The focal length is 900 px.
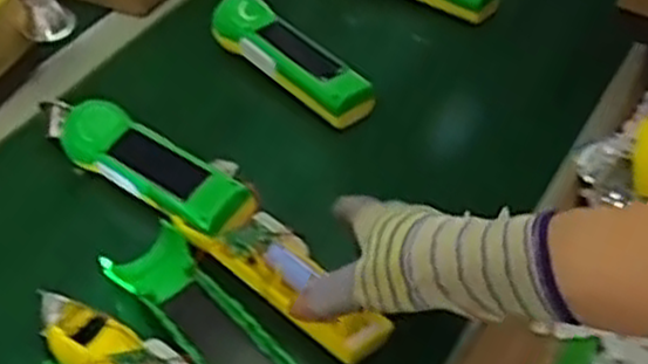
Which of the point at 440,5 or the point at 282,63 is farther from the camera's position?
the point at 440,5

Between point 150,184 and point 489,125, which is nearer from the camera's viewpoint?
point 150,184

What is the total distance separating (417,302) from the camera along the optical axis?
45.2 centimetres

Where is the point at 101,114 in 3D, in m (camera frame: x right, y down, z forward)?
(-0.166, -0.051, 0.669)

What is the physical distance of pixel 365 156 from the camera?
100.6 centimetres

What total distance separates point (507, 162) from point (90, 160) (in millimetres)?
800

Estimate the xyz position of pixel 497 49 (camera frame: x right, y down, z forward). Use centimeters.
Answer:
(23.3, -17.8, 120.4)

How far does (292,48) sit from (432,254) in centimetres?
37.5

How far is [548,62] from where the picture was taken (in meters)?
1.195

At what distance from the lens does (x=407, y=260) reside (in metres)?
0.449

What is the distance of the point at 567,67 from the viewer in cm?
119.2

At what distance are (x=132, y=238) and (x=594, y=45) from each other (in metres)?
0.735

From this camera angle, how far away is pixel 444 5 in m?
0.836

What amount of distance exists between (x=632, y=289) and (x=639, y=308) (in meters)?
0.011

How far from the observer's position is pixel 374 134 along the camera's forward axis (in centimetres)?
99.4

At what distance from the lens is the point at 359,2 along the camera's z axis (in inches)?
37.30

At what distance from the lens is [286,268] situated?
570mm

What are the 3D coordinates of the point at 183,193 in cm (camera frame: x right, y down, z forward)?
(-9.5, 0.8, 60.5)

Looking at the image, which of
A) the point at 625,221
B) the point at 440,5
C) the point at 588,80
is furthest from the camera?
the point at 588,80

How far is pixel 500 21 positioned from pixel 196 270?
0.725m

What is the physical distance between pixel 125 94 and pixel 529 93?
564 millimetres

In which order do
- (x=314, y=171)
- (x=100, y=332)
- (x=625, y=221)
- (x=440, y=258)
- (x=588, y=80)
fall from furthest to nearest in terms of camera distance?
(x=588, y=80) → (x=314, y=171) → (x=100, y=332) → (x=440, y=258) → (x=625, y=221)

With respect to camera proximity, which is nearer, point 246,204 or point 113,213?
point 246,204
